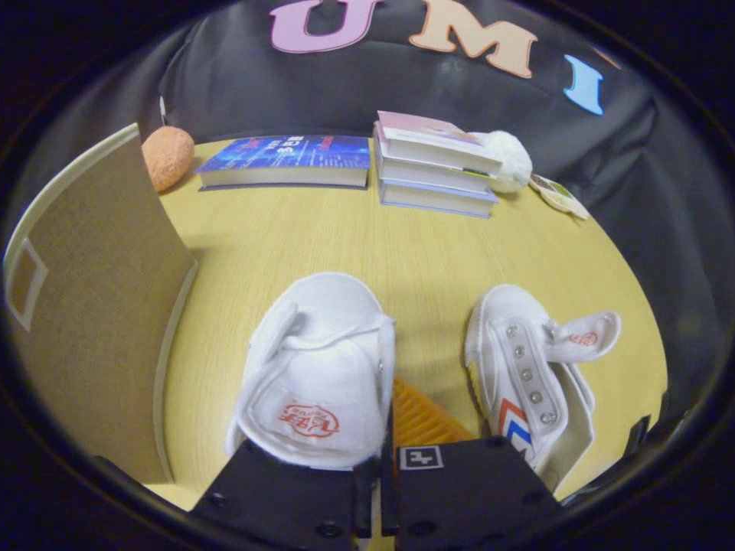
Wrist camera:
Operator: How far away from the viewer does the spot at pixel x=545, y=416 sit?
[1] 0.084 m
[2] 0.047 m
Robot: [1]
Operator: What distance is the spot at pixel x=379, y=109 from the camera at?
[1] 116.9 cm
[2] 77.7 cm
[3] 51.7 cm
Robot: [3]
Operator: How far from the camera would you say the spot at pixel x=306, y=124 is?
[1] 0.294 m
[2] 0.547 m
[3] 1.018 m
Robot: [2]
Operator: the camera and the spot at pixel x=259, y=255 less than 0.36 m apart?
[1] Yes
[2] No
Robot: [1]
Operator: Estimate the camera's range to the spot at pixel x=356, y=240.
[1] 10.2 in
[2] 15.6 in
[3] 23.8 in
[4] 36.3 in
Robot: [1]
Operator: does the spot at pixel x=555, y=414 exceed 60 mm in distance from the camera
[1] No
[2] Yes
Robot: [2]
